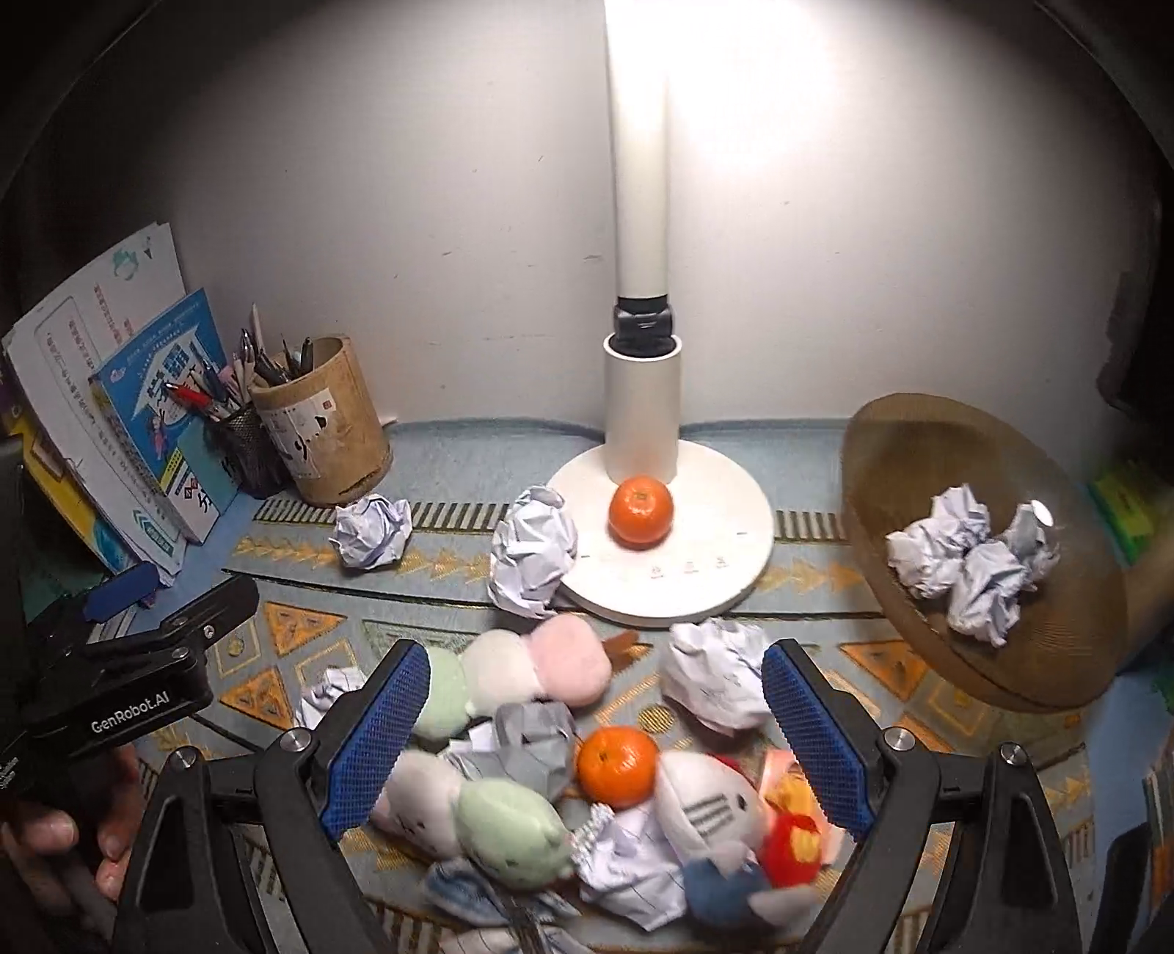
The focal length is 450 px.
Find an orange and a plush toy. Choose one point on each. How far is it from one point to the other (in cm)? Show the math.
Orange: at (642, 501), depth ≈ 26.0 cm
Plush toy: at (711, 813), depth ≈ 13.7 cm
Offset across the image ≈ 11.9 cm
Depth offset = 26.0 - 13.7 = 12.3 cm
Distance = sqrt(offset across the image^2 + depth offset^2) = sqrt(11.9^2 + 12.3^2) = 17.1 cm
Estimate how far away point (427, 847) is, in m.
0.14
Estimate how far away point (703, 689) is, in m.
0.19
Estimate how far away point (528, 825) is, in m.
0.12
